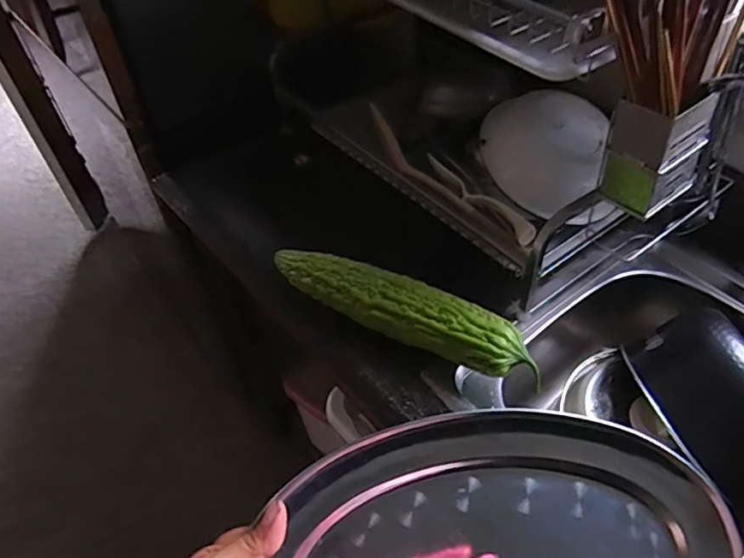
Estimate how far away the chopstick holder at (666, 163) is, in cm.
56.0
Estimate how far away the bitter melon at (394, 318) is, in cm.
65.6
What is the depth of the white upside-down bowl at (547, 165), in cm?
75.0
